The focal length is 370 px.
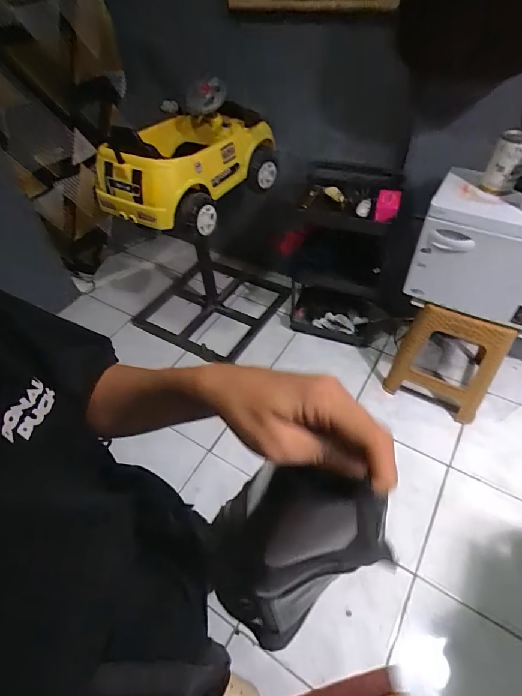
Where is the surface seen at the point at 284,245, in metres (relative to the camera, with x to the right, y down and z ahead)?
(0.115, -0.497, 1.772)

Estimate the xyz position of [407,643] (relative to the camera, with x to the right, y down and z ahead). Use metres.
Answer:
(0.408, 0.822, 1.020)

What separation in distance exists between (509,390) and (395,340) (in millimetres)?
501

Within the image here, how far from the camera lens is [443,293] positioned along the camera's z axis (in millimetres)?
1166

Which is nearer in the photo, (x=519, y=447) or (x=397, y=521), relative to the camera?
(x=397, y=521)

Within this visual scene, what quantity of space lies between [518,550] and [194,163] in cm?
158.5

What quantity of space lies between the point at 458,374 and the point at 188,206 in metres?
1.31

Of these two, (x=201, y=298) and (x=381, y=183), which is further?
(x=201, y=298)

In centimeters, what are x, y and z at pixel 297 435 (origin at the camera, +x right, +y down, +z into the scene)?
(2.2, 5.2, 22.0)

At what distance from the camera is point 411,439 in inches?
55.69

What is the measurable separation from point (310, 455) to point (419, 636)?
1180 millimetres

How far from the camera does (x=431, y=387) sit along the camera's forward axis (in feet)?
4.77

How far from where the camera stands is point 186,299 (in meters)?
1.94

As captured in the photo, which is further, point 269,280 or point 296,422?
point 269,280

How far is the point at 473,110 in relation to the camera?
3.837ft

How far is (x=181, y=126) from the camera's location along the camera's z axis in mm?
1427

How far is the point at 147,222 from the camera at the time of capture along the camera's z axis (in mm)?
1175

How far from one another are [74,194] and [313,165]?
1222 millimetres

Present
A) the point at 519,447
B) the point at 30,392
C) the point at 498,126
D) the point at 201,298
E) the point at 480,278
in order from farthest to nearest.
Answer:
the point at 201,298, the point at 519,447, the point at 498,126, the point at 480,278, the point at 30,392

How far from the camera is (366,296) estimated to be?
61.24 inches

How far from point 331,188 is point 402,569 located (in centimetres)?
130.6

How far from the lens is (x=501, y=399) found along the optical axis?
1.50m

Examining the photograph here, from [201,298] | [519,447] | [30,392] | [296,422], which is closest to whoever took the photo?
[296,422]
